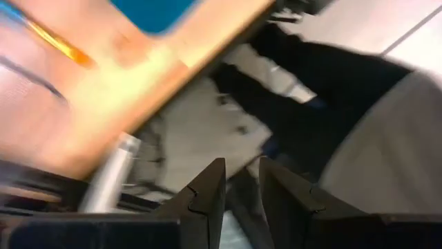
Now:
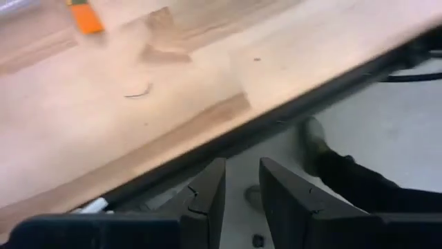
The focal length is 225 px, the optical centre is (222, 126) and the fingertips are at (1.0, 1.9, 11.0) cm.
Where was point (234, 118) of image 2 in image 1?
[178, 76]
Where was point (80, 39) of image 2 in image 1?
[85, 72]
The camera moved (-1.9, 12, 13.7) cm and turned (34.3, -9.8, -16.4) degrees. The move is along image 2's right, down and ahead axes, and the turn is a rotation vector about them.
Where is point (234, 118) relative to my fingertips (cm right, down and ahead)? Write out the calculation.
Match in image 1: (178, 76)
Lens distortion: small
With the camera's turn undone = (178, 76) rotated by (-34.3, 9.8, 16.4) degrees = (213, 209)
Parallax in y = 209 - 118 = 91 px
Pixels from centre = 209 - 126 = 83 px
Depth = (focal length × move down - pixels from centre × move ahead) / parallax = (225 × 12 - 83 × 13.7) / 91 = (2700 - 1137.1) / 91 = 1562.9 / 91 = 17.2 cm
Right of the camera = (x - centre x) × depth / focal length = (234 - 222) × 17.2 / 225 = 0.9 cm
Down from the camera = (y - centre y) × depth / focal length = (118 - 126) × 17.2 / 225 = -0.6 cm
From the fingertips = (right, down, depth) - fingertips = (0.9, -0.6, 17.2) - (1.0, 1.9, 11.0) = (-0.1, -2.5, 6.2) cm
Between the fingers? no
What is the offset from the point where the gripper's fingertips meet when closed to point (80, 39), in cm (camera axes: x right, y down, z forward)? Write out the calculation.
Match in image 1: (85, 72)
Lens distortion: small
With the camera's turn undone = (85, 72) rotated by (-34.3, 9.8, 16.4) degrees = (134, 179)
Parallax in y = 179 - 39 = 140 px
Pixels from centre = 179 - 126 = 53 px
Depth = (focal length × move down - pixels from centre × move ahead) / parallax = (225 × 12 - 53 × 13.7) / 140 = (2700 - 726.1) / 140 = 1973.9 / 140 = 14.1 cm
Right of the camera ≈ -9.1 cm
Down from the camera ≈ -5.5 cm
From the fingertips = (right, down, depth) - fingertips = (-9.1, -5.5, 14.1) - (1.0, 1.9, 11.0) = (-10.1, -7.4, 3.1) cm
Between the fingers? no
